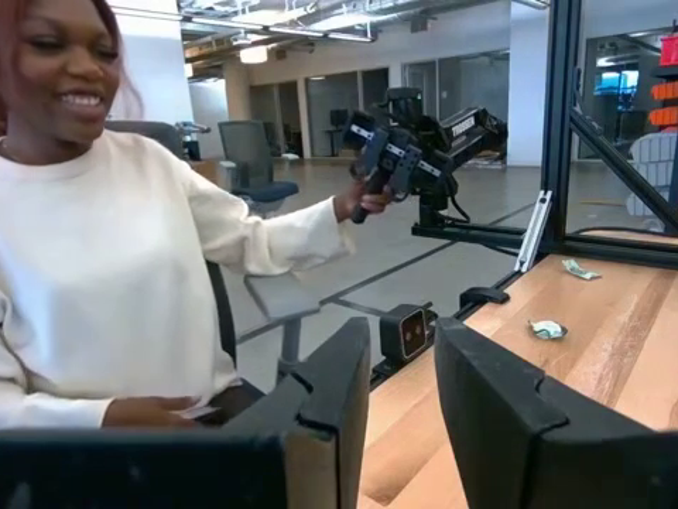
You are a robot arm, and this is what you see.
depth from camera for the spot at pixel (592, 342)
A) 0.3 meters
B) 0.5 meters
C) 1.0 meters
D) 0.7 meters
B
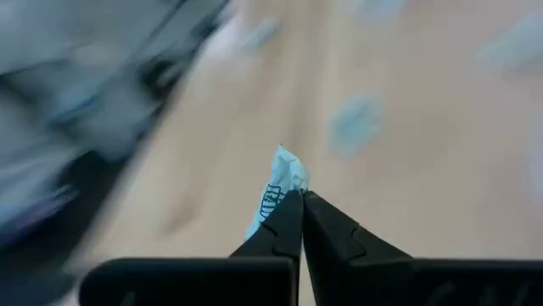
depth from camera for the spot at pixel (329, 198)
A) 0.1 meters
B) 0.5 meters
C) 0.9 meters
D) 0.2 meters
D
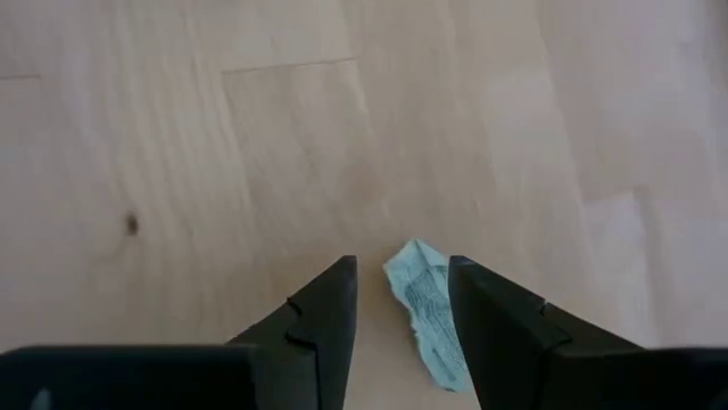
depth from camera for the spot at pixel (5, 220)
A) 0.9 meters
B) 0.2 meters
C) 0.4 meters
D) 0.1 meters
D
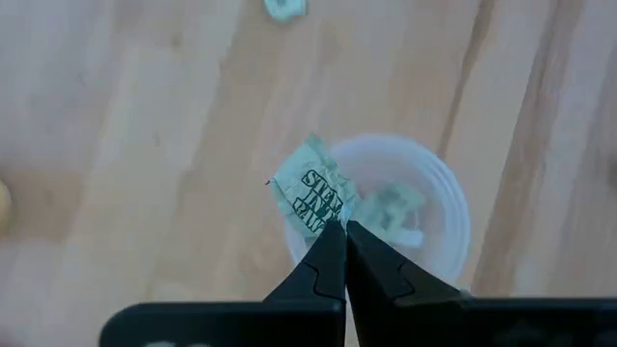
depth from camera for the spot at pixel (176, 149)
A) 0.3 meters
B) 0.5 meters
A
